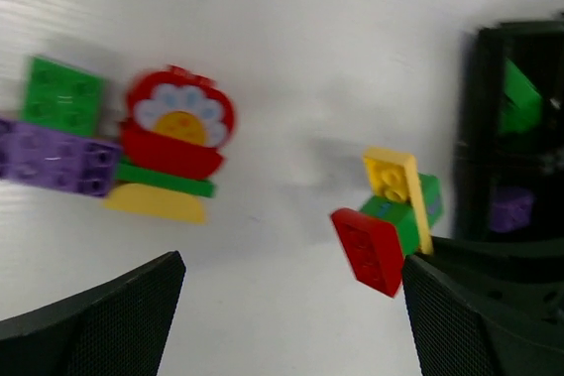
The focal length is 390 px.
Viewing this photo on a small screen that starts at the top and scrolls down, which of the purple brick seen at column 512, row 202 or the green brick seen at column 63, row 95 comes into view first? The green brick
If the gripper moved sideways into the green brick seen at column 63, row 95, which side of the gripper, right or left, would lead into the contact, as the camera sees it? Left
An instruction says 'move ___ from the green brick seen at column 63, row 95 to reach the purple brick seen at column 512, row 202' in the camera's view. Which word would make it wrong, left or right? Left
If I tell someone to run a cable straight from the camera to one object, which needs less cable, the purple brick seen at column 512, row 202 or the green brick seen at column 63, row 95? The green brick
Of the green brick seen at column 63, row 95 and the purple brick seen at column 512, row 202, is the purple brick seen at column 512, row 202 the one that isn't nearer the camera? Yes
